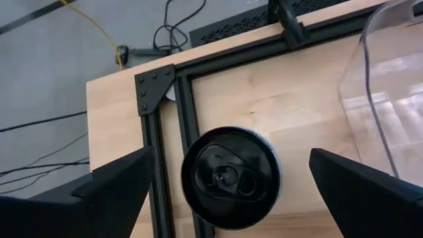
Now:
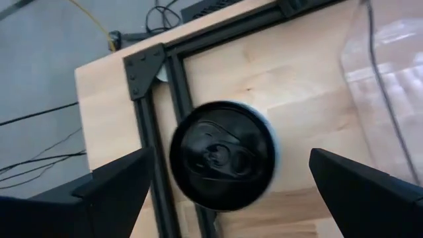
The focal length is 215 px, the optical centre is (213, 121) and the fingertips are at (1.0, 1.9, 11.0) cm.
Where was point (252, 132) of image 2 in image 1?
[257, 155]
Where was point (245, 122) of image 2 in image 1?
[252, 146]
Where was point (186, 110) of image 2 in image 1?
[192, 129]
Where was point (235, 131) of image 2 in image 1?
[242, 154]
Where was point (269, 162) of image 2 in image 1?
[273, 184]
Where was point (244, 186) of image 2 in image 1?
[249, 206]
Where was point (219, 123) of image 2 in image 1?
[228, 146]
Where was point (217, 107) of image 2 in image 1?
[226, 132]
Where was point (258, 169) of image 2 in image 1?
[263, 190]
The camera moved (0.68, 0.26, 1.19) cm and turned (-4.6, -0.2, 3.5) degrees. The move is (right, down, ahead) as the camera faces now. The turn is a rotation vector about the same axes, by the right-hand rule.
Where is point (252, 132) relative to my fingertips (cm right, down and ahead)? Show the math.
Match in image 1: (257, 155)
Lens distortion: small
With the camera's turn undone = (257, 155) rotated by (4.6, 0.2, -3.5) degrees = (259, 135)
Parallax in x = 259 - 252 = 7 px, too small to triangulate
Estimated depth ≈ 10.7 cm
Right of the camera = (x - centre x) × depth / focal length = (252 - 213) × 10.7 / 215 = 1.9 cm
Down from the camera = (y - centre y) × depth / focal length = (132 - 121) × 10.7 / 215 = 0.5 cm
From the fingertips = (right, down, depth) - fingertips = (1.9, 0.5, 10.7) - (1.0, 1.9, 11.0) = (0.9, -1.4, -0.3) cm
Is that point where the fingertips would close? maybe
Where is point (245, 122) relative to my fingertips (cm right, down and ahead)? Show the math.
Match in image 1: (252, 146)
Lens distortion: small
With the camera's turn undone = (252, 146) rotated by (4.6, 0.2, -3.5) degrees = (253, 126)
Parallax in x = 253 - 245 = 8 px, too small to triangulate
Estimated depth ≈ 10.8 cm
Right of the camera = (x - centre x) × depth / focal length = (245 - 213) × 10.8 / 215 = 1.6 cm
Down from the camera = (y - centre y) × depth / focal length = (122 - 121) × 10.8 / 215 = 0.1 cm
From the fingertips = (right, down, depth) - fingertips = (1.6, 0.1, 10.8) - (1.0, 1.9, 11.0) = (0.6, -1.8, -0.2) cm
Is that point where the fingertips would close? maybe
